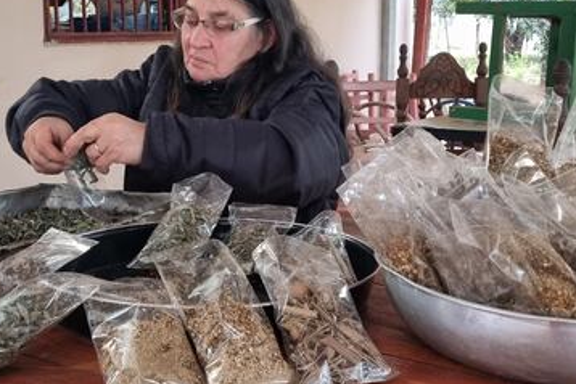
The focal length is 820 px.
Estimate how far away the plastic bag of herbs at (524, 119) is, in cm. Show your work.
Edges: (513, 77), (513, 174)
True size ≈ 9.9 cm
Size in the image = 174 − 77 = 97 px
Depth = focal length × true size / size in the image = 820 × 9.9 / 97 = 83.7 cm
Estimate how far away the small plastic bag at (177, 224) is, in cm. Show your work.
Edges: (205, 173), (152, 268)
True size ≈ 12.4 cm
Size in the image = √((205 − 152)² + (268 − 173)²) = 109 px
Depth = focal length × true size / size in the image = 820 × 12.4 / 109 = 93.3 cm
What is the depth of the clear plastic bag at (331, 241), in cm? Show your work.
Edges: (300, 230), (355, 283)
True size ≈ 8.3 cm
Size in the image = √((355 − 300)² + (283 − 230)²) = 76 px
Depth = focal length × true size / size in the image = 820 × 8.3 / 76 = 89.6 cm
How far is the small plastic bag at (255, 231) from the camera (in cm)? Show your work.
Edges: (229, 219), (295, 219)
True size ≈ 7.7 cm
Size in the image = 295 − 229 = 66 px
Depth = focal length × true size / size in the image = 820 × 7.7 / 66 = 95.7 cm
